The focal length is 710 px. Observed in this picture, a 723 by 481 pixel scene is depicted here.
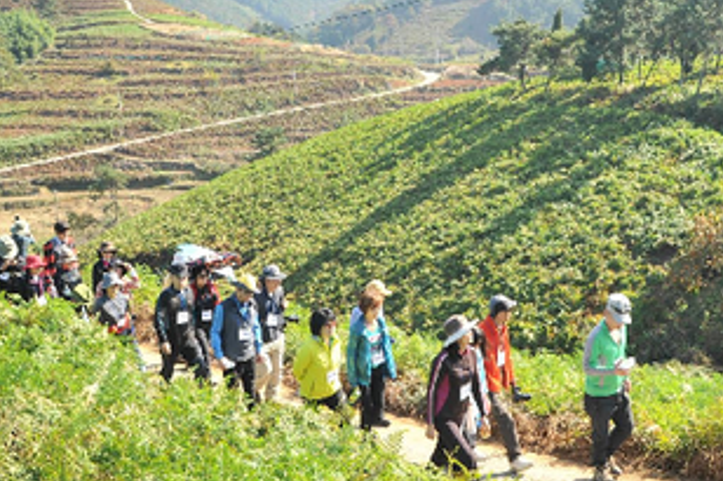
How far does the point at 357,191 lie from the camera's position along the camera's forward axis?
39865 mm

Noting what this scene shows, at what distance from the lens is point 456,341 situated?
7.02 meters

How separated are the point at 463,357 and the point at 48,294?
8.79 metres

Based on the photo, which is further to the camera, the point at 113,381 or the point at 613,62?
the point at 613,62

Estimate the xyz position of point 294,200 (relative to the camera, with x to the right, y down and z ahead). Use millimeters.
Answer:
(-3758, -2326, 41950)

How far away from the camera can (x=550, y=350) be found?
69.3 feet

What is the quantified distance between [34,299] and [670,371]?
12.3 meters

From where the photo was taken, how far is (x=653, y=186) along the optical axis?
28.0m

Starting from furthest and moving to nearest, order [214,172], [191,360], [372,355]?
1. [214,172]
2. [191,360]
3. [372,355]

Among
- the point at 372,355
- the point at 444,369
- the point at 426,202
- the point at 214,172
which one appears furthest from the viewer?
the point at 214,172

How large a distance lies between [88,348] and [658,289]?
18.5 m

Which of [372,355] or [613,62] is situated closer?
[372,355]

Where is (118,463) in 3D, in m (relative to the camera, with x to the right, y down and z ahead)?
(-1.86, 1.74, 5.69)

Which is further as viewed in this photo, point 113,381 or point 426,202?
point 426,202

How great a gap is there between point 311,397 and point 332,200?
31888 millimetres

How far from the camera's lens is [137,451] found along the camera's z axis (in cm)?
583

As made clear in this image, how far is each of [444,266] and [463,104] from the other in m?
26.1

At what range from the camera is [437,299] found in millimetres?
25844

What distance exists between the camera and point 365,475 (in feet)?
18.3

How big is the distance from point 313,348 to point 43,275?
7114 mm

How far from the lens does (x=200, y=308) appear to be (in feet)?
33.2

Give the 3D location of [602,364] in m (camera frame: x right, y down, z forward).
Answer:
(2.64, 1.36, 7.46)

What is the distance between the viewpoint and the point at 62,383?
23.5ft
